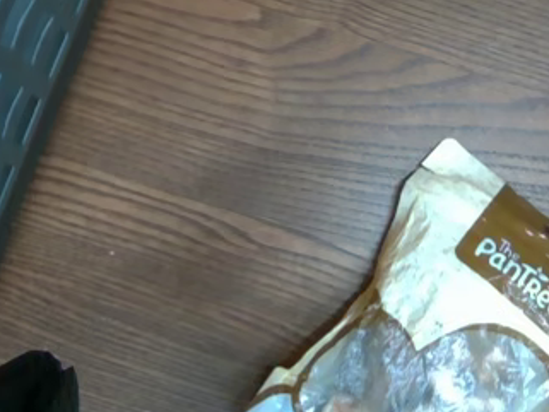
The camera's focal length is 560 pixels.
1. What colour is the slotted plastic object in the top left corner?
Dark grey-green
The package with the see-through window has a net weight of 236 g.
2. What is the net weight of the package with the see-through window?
236 g
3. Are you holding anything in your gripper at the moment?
No, nothing appears to be held or touched by the gripper.
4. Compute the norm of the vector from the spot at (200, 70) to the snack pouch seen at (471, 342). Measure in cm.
around 22 centimeters
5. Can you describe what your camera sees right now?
I'm looking down at a brown wood-grain surface. A partly transparent food bag with a brown label lies at the lower right, and the edge of a dark slotted plastic item shows at the upper left. A small black shape is visible in the bottom left corner.
